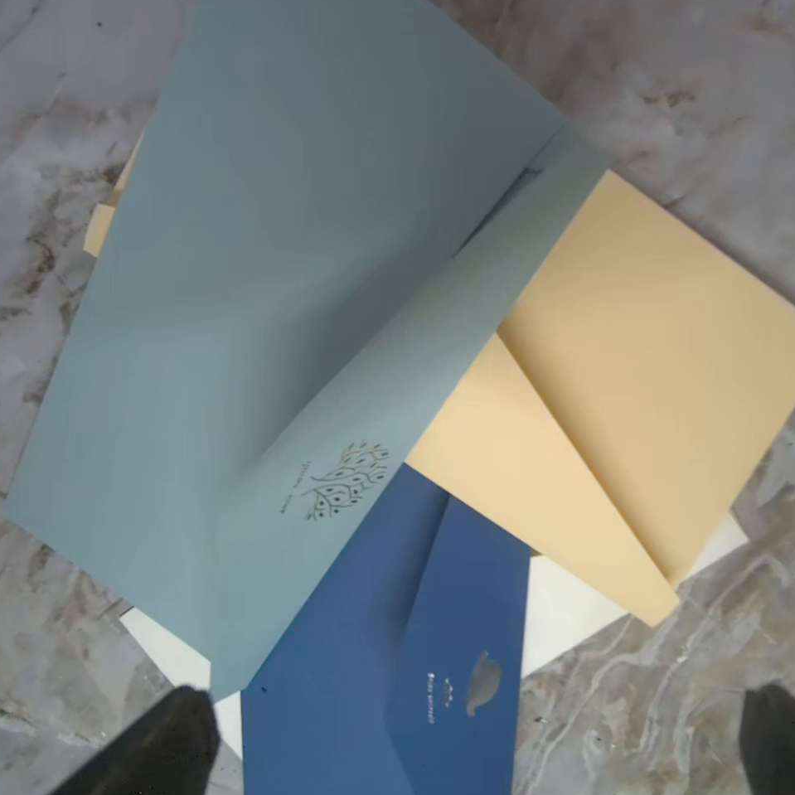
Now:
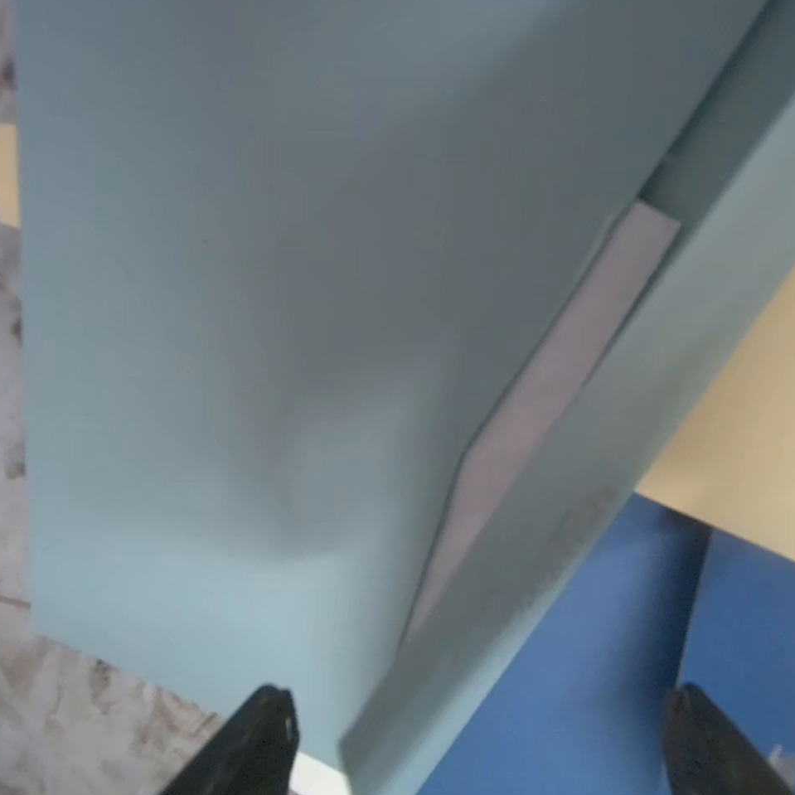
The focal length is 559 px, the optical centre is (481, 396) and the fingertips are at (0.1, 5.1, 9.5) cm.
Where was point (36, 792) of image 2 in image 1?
out of view
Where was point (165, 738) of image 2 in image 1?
[74, 618]
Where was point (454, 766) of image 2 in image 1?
[283, 656]
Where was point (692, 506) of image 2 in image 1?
[437, 478]
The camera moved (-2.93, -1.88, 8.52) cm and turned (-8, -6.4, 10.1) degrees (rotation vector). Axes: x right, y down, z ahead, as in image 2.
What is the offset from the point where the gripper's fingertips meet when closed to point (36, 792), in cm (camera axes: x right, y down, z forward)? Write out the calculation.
In image 1: out of view, so can't triangulate
Estimated depth ≈ 17.5 cm
Right of the camera ≈ -14.0 cm
Down from the camera ≈ 11.6 cm
From the fingertips = (right, down, depth) - fingertips = (-14.0, 11.6, 17.5) - (0.1, 5.1, 9.5) = (-14.1, 6.5, 8.0) cm
Between the fingers? no
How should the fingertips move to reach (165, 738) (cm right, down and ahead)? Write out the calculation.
In image 1: (74, 618)
Lens distortion: small
With the camera's turn undone = (74, 618) rotated by (8, 6.4, -10.1) degrees = (212, 575)
Shift in y = 575 - 738 = -163 px
Pixels from centre = 575 - 396 = 179 px
Depth = (focal length · move down - pixels from centre · move ahead) / shift = (559 · (-1.88) - 179 · 8.52) / (-163) = (-1050.92 - 1525.08) / (-163) = -2576 / (-163) = 15.8 cm
Right of the camera ≈ -9.0 cm
Down from the camera ≈ 9.0 cm
From the fingertips = (right, down, depth) - fingertips = (-9.0, 9.0, 15.8) - (0.1, 5.1, 9.5) = (-9.1, 3.9, 6.3) cm
Between the fingers? no
